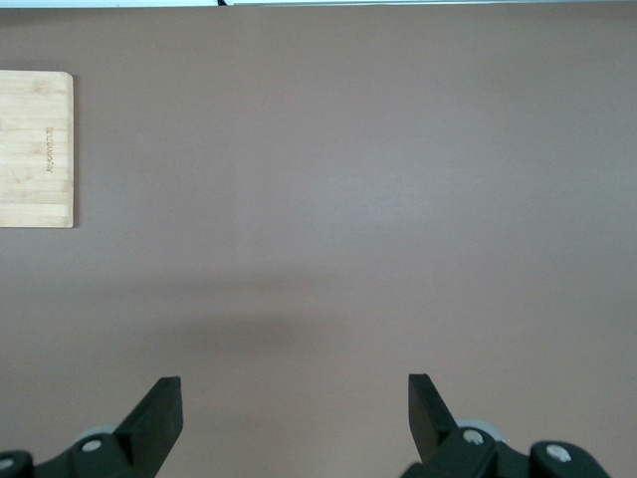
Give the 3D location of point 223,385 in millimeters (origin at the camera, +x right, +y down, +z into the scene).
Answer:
(-157, 234, 618)

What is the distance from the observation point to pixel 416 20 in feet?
1.97

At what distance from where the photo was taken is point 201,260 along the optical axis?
0.61 meters

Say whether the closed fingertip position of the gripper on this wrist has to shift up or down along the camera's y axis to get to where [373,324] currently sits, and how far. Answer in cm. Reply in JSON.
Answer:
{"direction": "down", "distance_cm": 7.4}

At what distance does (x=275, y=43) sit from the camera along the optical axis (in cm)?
60.0

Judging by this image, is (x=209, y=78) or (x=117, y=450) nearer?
(x=117, y=450)

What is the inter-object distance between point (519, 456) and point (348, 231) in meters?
0.51

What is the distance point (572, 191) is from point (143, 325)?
71.9 centimetres

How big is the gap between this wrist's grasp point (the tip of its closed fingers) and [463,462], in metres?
0.08

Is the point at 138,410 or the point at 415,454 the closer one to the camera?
the point at 138,410

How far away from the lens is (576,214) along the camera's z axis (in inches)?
24.10

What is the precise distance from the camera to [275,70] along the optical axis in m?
0.60

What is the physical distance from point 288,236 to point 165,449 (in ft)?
1.59

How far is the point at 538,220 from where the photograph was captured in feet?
2.01

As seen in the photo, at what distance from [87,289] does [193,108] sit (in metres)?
0.34

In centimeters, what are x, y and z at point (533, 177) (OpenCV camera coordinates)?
(33.9, -10.0, 61.0)

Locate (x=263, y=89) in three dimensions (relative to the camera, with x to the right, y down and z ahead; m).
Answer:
(-0.091, -0.237, 0.602)

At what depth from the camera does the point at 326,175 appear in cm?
60.7

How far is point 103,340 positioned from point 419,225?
1.767ft

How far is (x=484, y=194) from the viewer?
0.61m

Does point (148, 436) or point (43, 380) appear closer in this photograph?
point (148, 436)

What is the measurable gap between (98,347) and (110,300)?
0.260ft

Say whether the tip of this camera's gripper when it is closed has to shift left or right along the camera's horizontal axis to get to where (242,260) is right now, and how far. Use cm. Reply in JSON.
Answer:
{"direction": "left", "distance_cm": 11.4}

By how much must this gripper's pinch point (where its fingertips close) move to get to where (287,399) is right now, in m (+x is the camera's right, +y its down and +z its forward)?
(-0.044, 0.197, 0.456)

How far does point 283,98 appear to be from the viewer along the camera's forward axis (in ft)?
1.98
